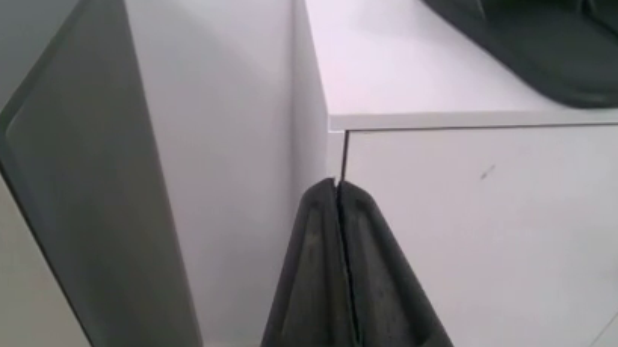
Q1. Guess how far point [253, 39] is from the lens. (Unit: mm)
A1. Roughly 512 millimeters

Q2. How far does the camera sit from point [248, 153]? (Unit: mm)
A2. Roughly 593 millimeters

Q3. Next, the distance between point [132, 6] and point [227, 224]. (Unit: mm)
A3. Roughly 292 millimeters

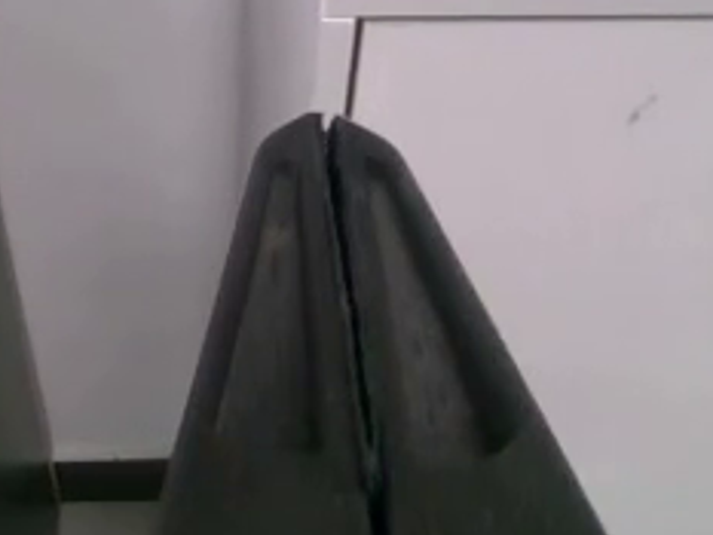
Q4. Guess how far point [142, 206] is from the lens. (Unit: mm)
A4. Roughly 651 millimeters

Q5. How far does the camera sit from point [59, 117]? (Unit: mm)
A5. Roughly 591 millimeters

Q6. Next, the distance between point [481, 243] and point [160, 368]. (Unit: mm)
A6. Roughly 494 millimeters

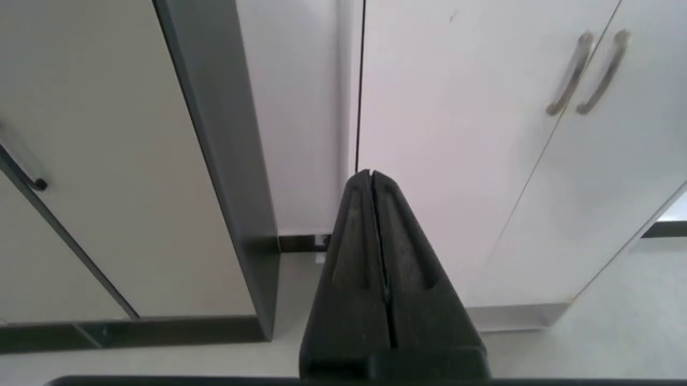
Q7. Guess how far point [102, 358] is from the lens. (Unit: mm)
A7. Roughly 708 millimeters

Q8. How far does the camera sit from point [204, 208]? (Unit: mm)
A8. Roughly 420 millimeters

Q9. Next, the distance between point [231, 344] and point [102, 358]. (Unit: mm)
A9. Roughly 259 millimeters

